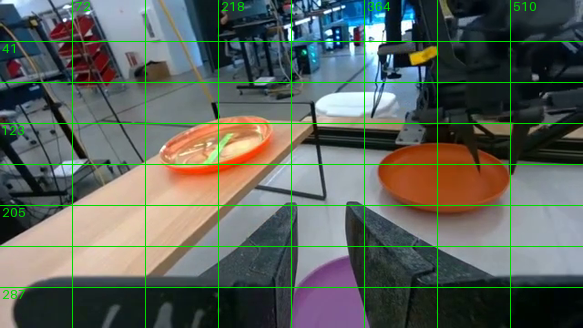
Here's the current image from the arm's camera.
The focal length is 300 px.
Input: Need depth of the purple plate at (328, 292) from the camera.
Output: 35.0cm
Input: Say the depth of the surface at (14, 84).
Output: 219.3cm
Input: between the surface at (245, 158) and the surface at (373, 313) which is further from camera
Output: the surface at (245, 158)
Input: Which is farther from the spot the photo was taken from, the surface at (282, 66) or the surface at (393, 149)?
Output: the surface at (282, 66)
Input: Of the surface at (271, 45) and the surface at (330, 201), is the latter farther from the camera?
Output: nope
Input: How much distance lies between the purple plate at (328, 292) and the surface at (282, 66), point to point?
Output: 446.9cm
